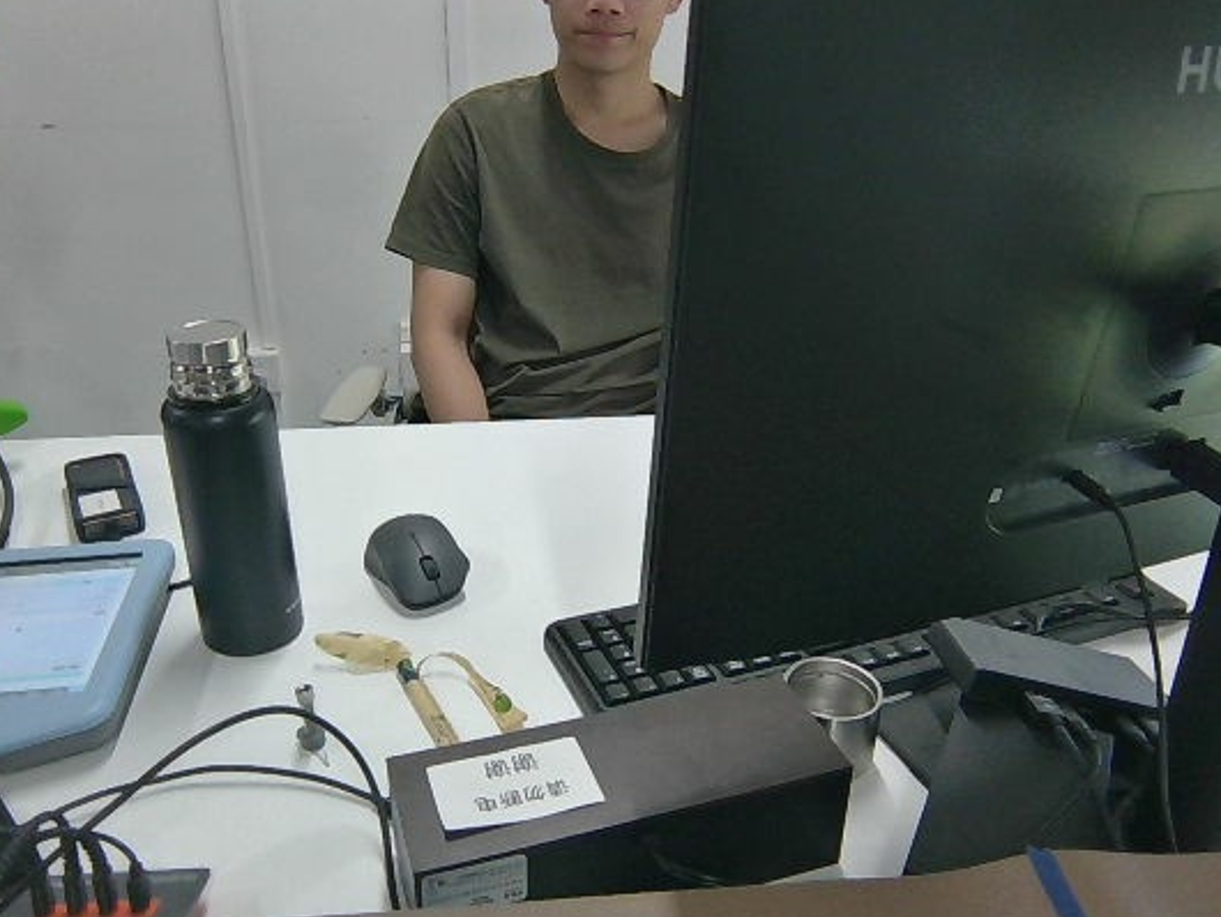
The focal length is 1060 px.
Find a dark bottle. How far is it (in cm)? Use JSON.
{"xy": [222, 436], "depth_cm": 66.5}
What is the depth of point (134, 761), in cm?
64.5
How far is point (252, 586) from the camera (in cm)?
71.6
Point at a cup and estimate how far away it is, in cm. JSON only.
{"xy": [842, 694], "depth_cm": 64.1}
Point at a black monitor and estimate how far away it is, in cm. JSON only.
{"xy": [980, 164], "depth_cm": 41.9}
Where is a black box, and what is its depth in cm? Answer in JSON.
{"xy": [724, 782], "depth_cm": 53.3}
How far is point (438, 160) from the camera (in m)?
1.36
